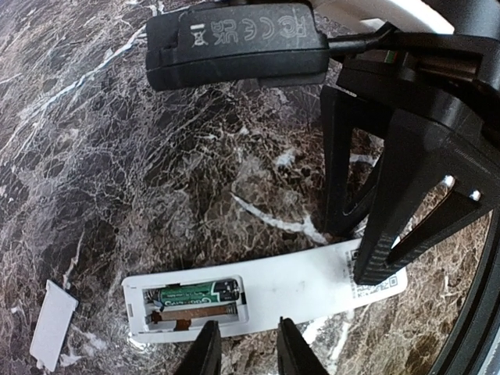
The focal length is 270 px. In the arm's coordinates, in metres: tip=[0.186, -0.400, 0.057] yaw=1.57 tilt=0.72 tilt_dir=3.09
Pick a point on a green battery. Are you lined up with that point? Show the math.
Green battery: at (223, 291)
Spot straight below the gripper: (247, 319)
Error right in the image: about -0.011 m
Error up in the image: about 0.014 m
Image right, in the arm's axes = (cos(yaw), sin(yaw)) = (cos(1.57), sin(1.57)) = (0.001, 1.000)
Image up, in the arm's axes = (-sin(yaw), cos(yaw)) = (-1.000, 0.001)
Move = error right * image right + error up * image up = -0.011 * (0.001, 1.000) + 0.014 * (-1.000, 0.001) = (-0.014, -0.011) m
Goal = tip + move = (0.186, -0.400) + (-0.014, -0.011) = (0.172, -0.411) m
Length of the move = sqrt((-0.014)^2 + (-0.011)^2) = 0.018 m
Lined up (within 0.02 m)? 0.018 < 0.02, so yes
